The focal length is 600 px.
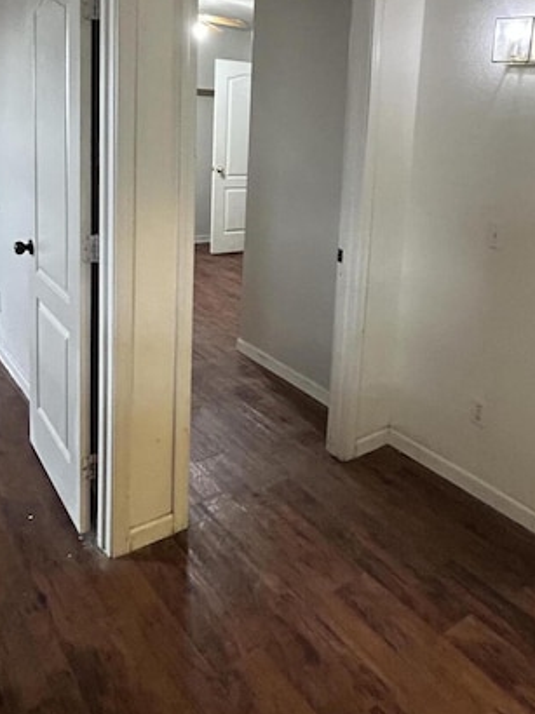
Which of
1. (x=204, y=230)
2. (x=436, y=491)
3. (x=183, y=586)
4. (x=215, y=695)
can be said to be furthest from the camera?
(x=204, y=230)

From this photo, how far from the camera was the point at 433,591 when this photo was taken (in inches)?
86.1

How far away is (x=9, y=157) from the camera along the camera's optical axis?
3.16 m

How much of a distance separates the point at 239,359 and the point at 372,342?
53.1 inches

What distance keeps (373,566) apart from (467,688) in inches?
19.4

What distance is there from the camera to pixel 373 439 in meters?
2.96

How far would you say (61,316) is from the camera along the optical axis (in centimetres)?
226

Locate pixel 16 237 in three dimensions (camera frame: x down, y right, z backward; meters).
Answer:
(-0.66, -1.31, -3.23)

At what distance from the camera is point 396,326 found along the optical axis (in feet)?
9.17

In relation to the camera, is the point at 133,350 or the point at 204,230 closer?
the point at 133,350

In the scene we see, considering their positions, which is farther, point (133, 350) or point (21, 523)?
point (21, 523)

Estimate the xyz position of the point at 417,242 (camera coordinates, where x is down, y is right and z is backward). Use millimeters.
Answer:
(-519, 670, -2591)

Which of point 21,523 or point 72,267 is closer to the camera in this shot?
point 72,267

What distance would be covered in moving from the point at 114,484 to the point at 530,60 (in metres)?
2.05

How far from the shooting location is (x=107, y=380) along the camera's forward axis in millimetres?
2075

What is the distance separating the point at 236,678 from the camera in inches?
74.7

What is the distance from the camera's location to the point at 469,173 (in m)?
2.28

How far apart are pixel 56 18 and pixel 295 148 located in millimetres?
1543

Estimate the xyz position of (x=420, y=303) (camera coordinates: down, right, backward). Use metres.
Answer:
(-0.25, 0.69, -2.66)

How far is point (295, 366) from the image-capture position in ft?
11.7

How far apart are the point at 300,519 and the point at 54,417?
1.02 m

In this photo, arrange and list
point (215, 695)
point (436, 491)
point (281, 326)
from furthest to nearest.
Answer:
point (281, 326), point (436, 491), point (215, 695)

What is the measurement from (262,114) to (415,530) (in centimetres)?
234
